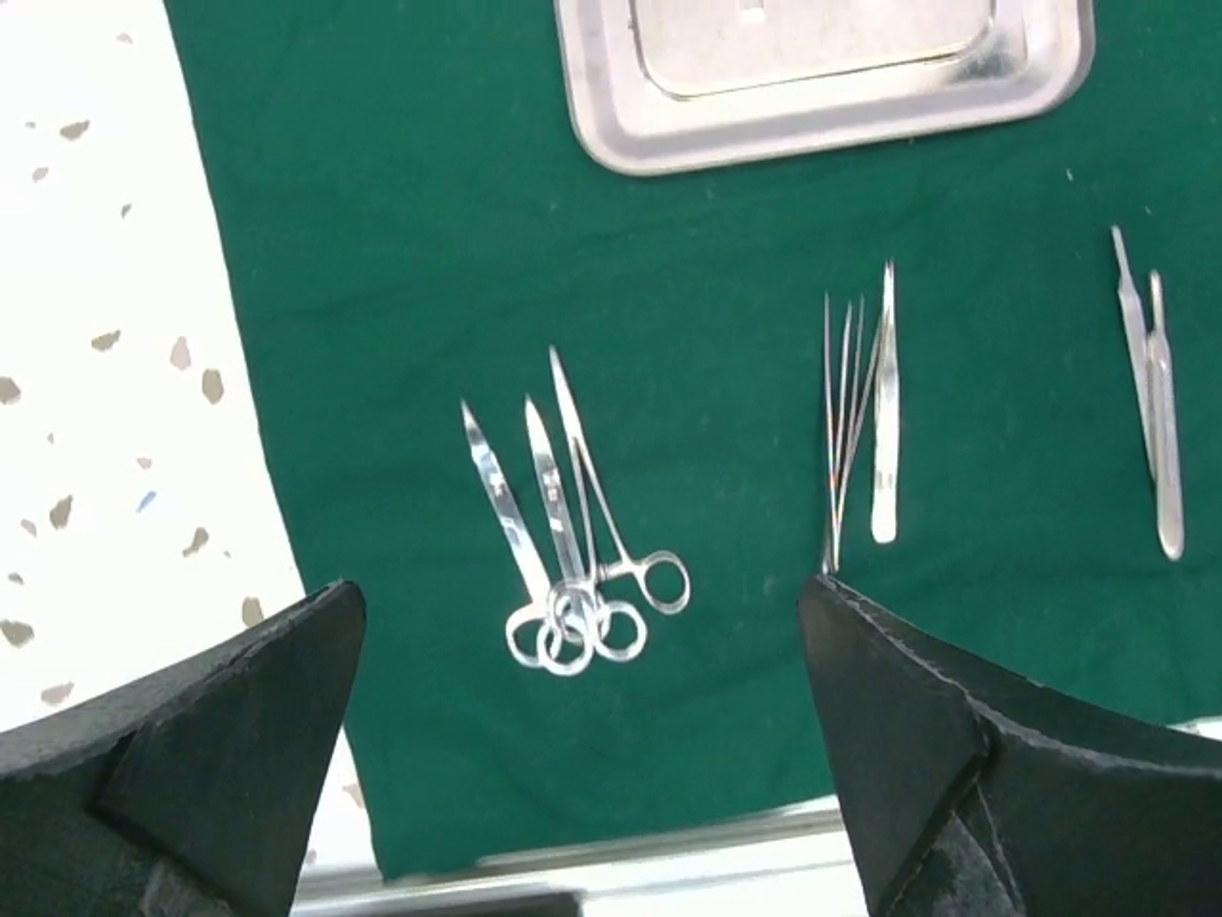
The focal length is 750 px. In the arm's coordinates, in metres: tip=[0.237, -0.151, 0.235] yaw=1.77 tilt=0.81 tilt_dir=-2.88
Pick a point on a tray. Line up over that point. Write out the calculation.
Tray: pixel (680, 85)
Spot straight below the gripper: (630, 498)
Gap right in the picture: about 0.023 m
Gap up in the picture: about 0.201 m
Picture right, in the arm's axes = (cos(yaw), sin(yaw)) = (cos(1.77), sin(1.77)) = (-0.198, 0.980)
Picture up, in the arm's axes = (-sin(yaw), cos(yaw)) = (-0.980, -0.198)
Move = gap right * picture right + gap up * picture up = 0.023 * (-0.198, 0.980) + 0.201 * (-0.980, -0.198) = (-0.202, -0.017) m
New position = tip + move = (0.237, -0.151) + (-0.202, -0.017) = (0.035, -0.168) m
Length of the move = sqrt((-0.202)^2 + (-0.017)^2) = 0.203 m
Lined up before moving (within 0.02 m)? 0.203 >= 0.02, so no
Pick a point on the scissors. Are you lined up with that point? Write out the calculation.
Scissors: pixel (625, 564)
Spot straight below the gripper: (630, 498)
Gap right in the picture: about -0.003 m
Gap up in the picture: about -0.033 m
Picture right, in the arm's axes = (cos(yaw), sin(yaw)) = (cos(1.77), sin(1.77)) = (-0.198, 0.980)
Picture up, in the arm's axes = (-sin(yaw), cos(yaw)) = (-0.980, -0.198)
Move = gap right * picture right + gap up * picture up = -0.003 * (-0.198, 0.980) + (-0.033) * (-0.980, -0.198) = (0.033, 0.004) m
New position = tip + move = (0.237, -0.151) + (0.033, 0.004) = (0.270, -0.147) m
Length of the move = sqrt(0.033^2 + 0.004^2) = 0.033 m
Lined up (within 0.02 m)? 0.033 >= 0.02, so no
